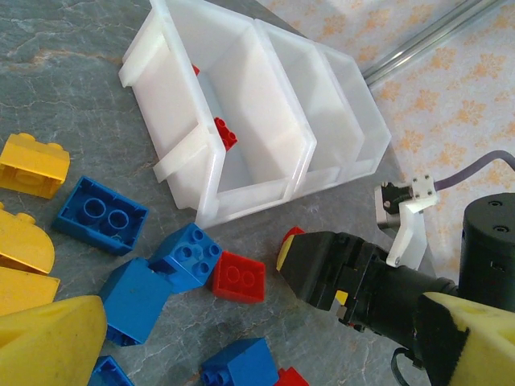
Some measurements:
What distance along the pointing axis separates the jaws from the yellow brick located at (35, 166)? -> 92 mm
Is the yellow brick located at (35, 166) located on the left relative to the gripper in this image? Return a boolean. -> true
